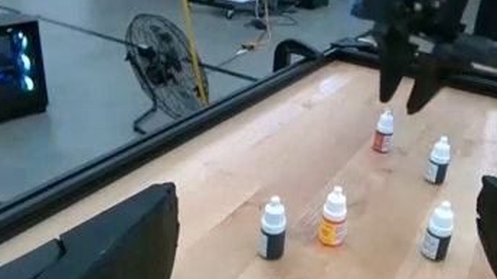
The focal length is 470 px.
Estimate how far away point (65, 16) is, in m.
3.489
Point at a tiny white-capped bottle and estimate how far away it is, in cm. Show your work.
Location: (440, 157)
Edges: (434, 183), (444, 137)
Size in the image = sqrt((444 - 434)^2 + (183 - 137)^2) = 47 px
True size ≈ 4.8 cm
Distance = focal length * true size / size in the image = 470 * 4.8 / 47 = 48.0 cm
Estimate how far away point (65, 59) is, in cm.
285.7
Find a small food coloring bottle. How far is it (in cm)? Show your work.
Location: (333, 207)
Edges: (329, 245), (341, 188)
Size in the image = sqrt((341 - 329)^2 + (245 - 188)^2) = 58 px
True size ≈ 4.7 cm
Distance = focal length * true size / size in the image = 470 * 4.7 / 58 = 38.1 cm
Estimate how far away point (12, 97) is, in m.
2.109
